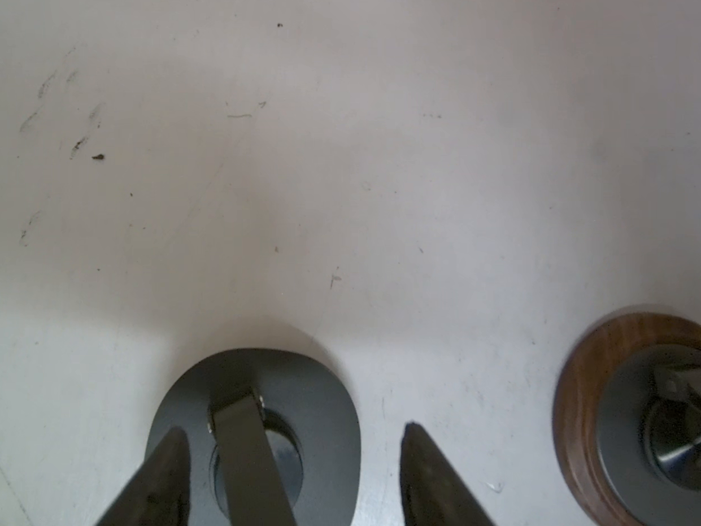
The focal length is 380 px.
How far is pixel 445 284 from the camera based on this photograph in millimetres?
178

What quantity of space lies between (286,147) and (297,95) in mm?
24

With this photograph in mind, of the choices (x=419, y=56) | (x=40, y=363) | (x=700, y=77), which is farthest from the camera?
(x=700, y=77)

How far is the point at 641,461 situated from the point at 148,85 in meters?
0.26

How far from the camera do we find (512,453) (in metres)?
0.18

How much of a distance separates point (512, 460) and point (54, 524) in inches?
7.51

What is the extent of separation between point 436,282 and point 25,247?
0.591ft

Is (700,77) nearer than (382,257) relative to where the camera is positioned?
No

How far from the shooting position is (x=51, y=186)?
14.6 centimetres

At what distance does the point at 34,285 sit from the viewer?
144 millimetres

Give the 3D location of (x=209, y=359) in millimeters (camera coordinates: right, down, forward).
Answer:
(-57, 36, 149)

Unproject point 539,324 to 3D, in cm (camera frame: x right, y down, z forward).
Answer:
(8.2, 2.5, 18.6)

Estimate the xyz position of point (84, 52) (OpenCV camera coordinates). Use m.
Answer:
(-0.121, -0.090, 0.150)

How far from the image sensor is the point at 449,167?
7.13 inches

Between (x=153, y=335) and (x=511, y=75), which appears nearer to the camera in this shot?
(x=153, y=335)

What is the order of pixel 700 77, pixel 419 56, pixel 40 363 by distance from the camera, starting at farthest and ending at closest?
pixel 700 77 → pixel 419 56 → pixel 40 363

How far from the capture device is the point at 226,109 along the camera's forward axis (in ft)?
0.53

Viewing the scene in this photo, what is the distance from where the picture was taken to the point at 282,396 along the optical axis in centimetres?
15.4

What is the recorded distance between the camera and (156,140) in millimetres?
155

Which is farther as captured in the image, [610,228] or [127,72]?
[610,228]

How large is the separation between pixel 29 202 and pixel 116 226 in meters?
0.04

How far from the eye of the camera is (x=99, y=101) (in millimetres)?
151

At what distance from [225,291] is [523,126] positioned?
156mm
